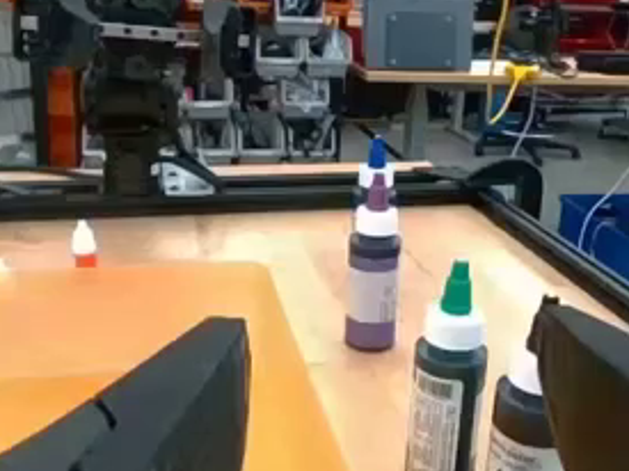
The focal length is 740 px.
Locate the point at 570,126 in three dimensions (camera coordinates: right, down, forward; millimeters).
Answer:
(1581, -672, 4478)

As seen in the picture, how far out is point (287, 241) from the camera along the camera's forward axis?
688 millimetres

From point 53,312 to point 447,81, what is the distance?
1964 millimetres

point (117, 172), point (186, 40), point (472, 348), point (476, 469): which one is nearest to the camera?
point (472, 348)

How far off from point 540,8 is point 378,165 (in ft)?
8.43

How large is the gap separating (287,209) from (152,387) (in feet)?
2.27

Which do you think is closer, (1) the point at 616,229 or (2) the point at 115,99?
(2) the point at 115,99

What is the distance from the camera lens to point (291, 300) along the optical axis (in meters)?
0.57

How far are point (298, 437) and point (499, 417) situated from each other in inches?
5.11

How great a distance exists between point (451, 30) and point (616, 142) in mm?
2426

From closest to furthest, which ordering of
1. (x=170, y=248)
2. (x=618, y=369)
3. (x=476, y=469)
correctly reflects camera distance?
(x=618, y=369) → (x=476, y=469) → (x=170, y=248)

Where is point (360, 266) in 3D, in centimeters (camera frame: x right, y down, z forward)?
(3.1, 2.0, 49.0)

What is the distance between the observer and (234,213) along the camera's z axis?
2.480ft

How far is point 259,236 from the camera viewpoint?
0.70 meters

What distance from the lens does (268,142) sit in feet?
8.09

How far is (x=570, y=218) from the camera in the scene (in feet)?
9.56

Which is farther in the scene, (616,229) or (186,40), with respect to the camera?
(616,229)

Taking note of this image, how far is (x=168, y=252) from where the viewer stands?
65.3cm

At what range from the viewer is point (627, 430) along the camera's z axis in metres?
0.08

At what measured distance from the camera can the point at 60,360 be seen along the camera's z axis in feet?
1.50

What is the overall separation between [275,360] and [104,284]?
0.12m

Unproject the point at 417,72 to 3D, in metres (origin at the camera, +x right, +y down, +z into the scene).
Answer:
(0.322, -0.512, 2.276)
